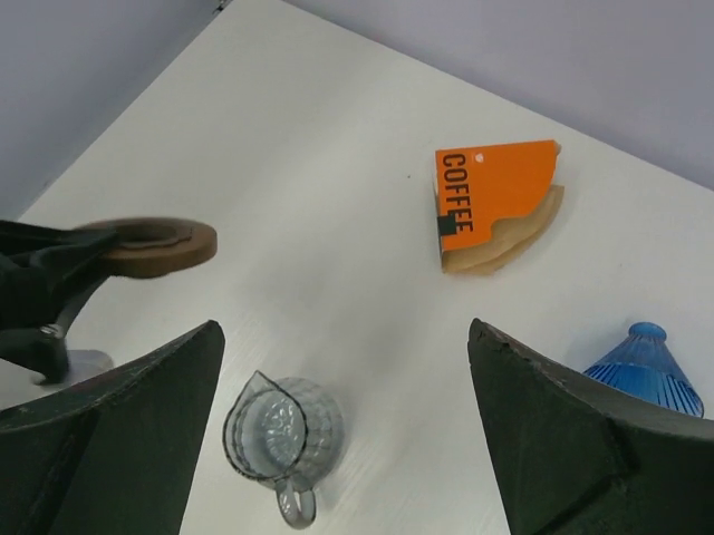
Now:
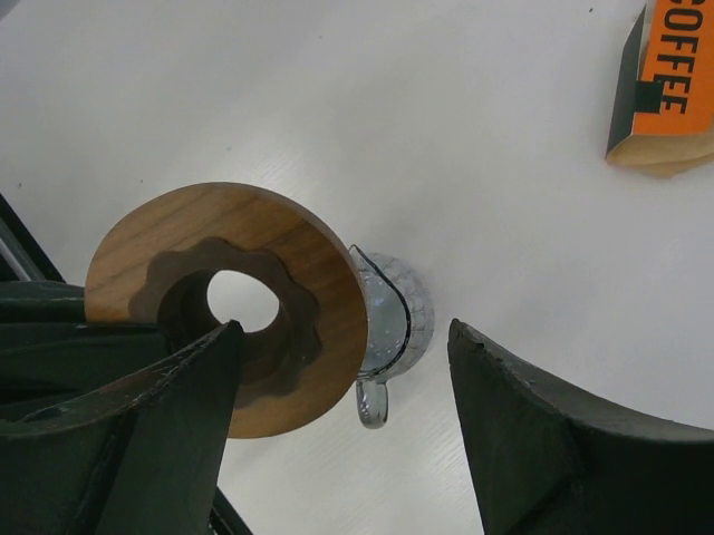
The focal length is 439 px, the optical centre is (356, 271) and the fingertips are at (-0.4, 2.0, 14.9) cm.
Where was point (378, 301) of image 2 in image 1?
[278, 410]
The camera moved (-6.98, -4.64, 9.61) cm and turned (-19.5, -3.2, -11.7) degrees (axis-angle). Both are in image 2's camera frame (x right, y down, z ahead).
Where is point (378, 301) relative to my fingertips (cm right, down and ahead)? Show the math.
Same point in image 1: (278, 410)
Lens distortion: small
With the camera's turn undone = (278, 410) rotated by (19.5, 3.2, 11.7) degrees = (295, 242)
Shift in x = 295 - 378 = -83 px
Pixels from centre = 295 - 356 = -61 px
Depth = (focal length × move right - pixels from centre × move ahead) / shift = (439 × (-6.98) - (-61) × 9.61) / (-83) = (-3064.22 - (-586.21)) / (-83) = -2478.01 / (-83) = 29.9 cm
Right of the camera = (x - centre x) × depth / focal length = (378 - 356) × 29.9 / 439 = 1.5 cm
Down from the camera = (y - centre y) × depth / focal length = (301 - 271) × 29.9 / 439 = 2.0 cm
From the fingertips = (right, down, depth) - fingertips = (1.5, 2.0, 29.9) - (-0.4, 2.0, 14.9) = (1.9, 0.0, 15.0) cm
Would closing now pinch that exact spot? no
